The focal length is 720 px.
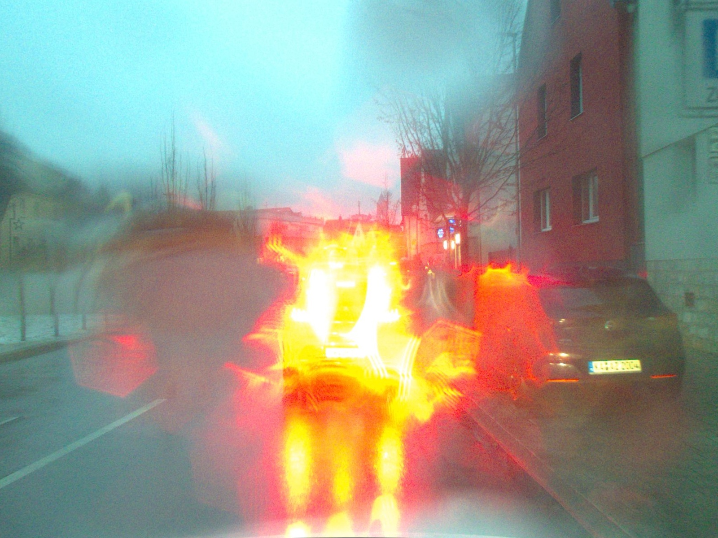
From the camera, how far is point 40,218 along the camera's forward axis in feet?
175

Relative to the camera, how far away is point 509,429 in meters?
7.13

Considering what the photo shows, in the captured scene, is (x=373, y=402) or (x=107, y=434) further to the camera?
(x=373, y=402)

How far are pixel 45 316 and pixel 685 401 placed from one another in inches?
756

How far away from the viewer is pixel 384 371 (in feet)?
31.0

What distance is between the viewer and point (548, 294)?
766 centimetres

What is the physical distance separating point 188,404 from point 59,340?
8.40m

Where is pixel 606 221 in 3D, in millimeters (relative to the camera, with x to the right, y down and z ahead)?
(5532, -1004, 16232)

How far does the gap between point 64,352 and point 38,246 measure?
43284 millimetres

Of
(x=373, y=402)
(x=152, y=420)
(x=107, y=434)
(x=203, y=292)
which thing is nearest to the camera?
(x=107, y=434)

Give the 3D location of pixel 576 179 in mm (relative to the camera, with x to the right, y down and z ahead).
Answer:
(5473, -2144, 18265)

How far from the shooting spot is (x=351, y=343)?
935 centimetres

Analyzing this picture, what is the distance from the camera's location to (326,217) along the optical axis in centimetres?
941

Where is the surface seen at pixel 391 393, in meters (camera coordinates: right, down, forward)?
(0.41, 1.52, 9.33)

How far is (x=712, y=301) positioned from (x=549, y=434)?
6099 mm

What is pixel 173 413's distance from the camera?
7.80 meters

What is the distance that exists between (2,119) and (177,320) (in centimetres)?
917

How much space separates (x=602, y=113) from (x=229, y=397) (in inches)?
448

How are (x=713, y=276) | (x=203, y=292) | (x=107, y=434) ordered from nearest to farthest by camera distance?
(x=107, y=434) → (x=713, y=276) → (x=203, y=292)

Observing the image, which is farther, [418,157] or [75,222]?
[75,222]

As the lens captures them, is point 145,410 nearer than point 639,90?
No

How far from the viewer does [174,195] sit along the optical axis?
1150 inches

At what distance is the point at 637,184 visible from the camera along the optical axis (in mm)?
15142
